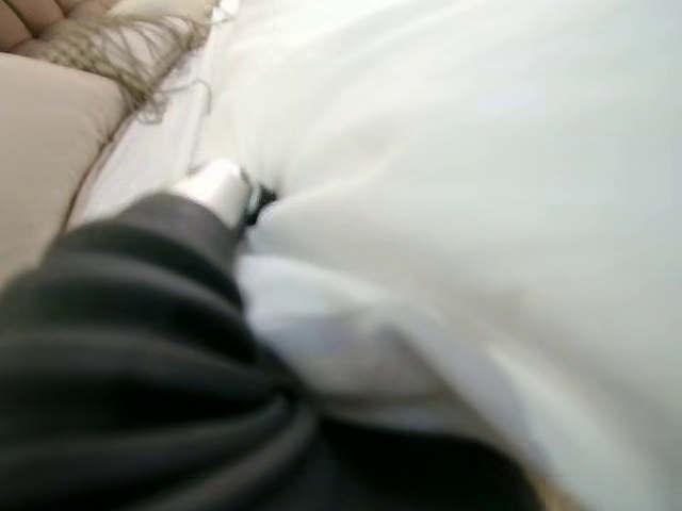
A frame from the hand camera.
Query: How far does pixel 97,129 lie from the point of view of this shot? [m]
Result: 0.704 m
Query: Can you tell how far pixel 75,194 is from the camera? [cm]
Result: 61.0 cm
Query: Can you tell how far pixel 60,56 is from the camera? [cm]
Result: 80.8 cm
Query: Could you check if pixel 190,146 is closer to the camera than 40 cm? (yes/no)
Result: no
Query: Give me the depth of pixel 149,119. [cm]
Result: 73.7 cm
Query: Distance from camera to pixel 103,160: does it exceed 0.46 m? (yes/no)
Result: yes
